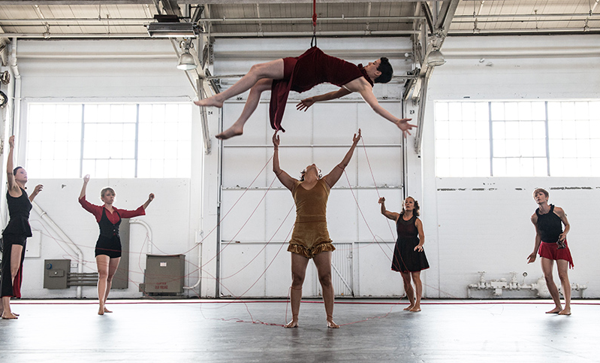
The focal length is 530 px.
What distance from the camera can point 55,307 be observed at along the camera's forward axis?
715cm

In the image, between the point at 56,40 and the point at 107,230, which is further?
the point at 56,40

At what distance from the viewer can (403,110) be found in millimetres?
10215

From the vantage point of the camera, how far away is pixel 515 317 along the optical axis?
19.1ft

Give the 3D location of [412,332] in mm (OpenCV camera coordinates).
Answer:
(927, 1243, 4390)

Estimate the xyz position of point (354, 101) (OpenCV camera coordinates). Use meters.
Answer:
(1.05, -1.55, 10.32)

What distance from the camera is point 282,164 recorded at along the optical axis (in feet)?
33.6

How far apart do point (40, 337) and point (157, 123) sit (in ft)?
22.4

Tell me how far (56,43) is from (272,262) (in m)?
6.04

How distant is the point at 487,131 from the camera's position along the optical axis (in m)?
10.3

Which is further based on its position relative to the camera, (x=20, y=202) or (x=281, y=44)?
(x=281, y=44)

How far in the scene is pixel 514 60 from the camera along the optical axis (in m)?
10.4

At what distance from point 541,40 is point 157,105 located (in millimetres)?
7630

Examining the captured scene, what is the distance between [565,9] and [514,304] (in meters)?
5.50

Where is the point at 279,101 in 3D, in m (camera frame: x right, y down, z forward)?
(-0.14, -0.55, 3.69)

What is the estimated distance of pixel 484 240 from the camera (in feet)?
32.7

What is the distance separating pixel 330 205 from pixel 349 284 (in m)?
1.51

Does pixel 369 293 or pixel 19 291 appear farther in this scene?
pixel 369 293

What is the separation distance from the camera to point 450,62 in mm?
10354

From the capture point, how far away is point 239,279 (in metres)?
9.96

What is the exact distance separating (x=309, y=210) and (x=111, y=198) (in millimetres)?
2726
